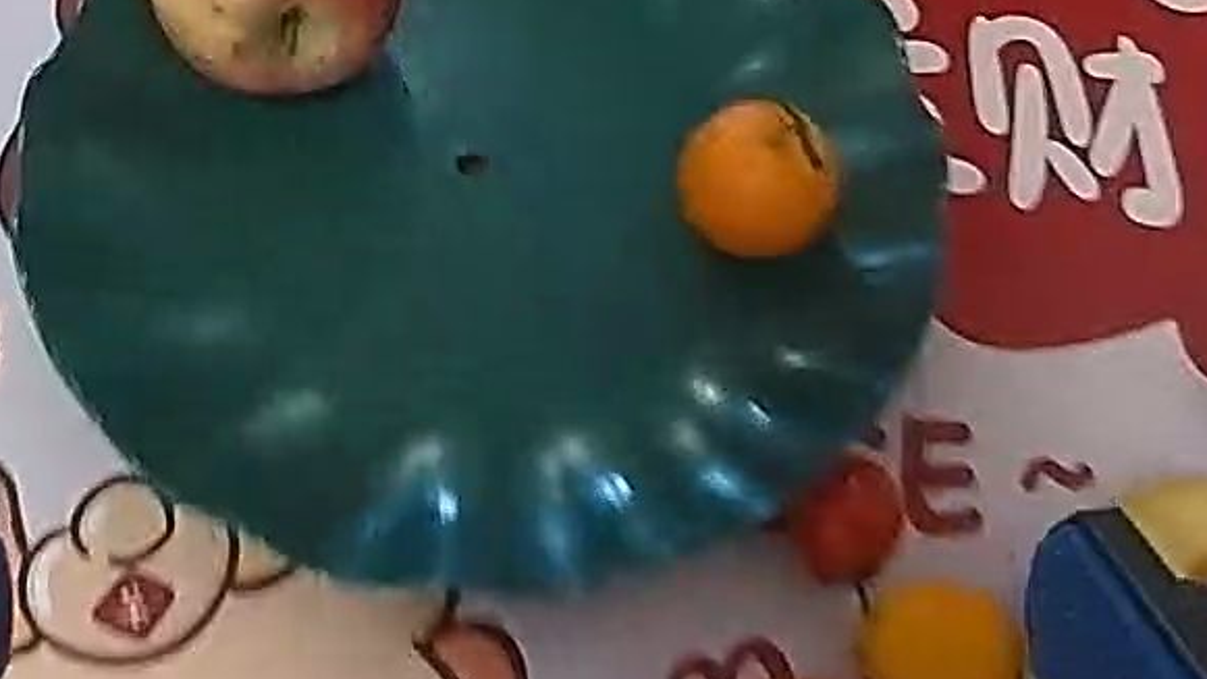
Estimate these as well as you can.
Between the green plate at (412,320) and the small orange fruit at (759,179), which is tinier in actual size?
small orange fruit

Tell me whether the green plate at (412,320) is left or right of the small orange fruit at (759,179) in the image.
left

For the small orange fruit at (759,179) to reach the green plate at (412,320), which vertical direction in the image does it need to move?
down

